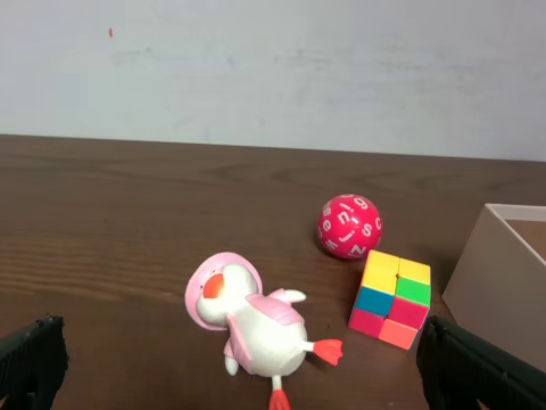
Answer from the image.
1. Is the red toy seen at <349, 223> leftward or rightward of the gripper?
right
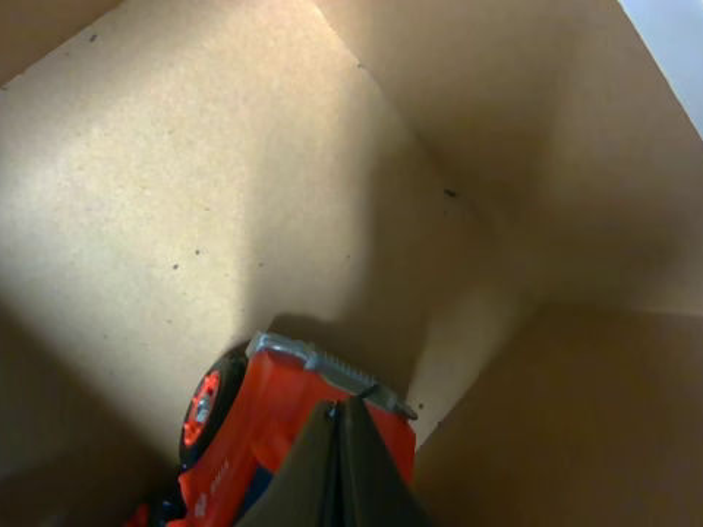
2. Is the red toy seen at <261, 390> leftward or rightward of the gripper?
left
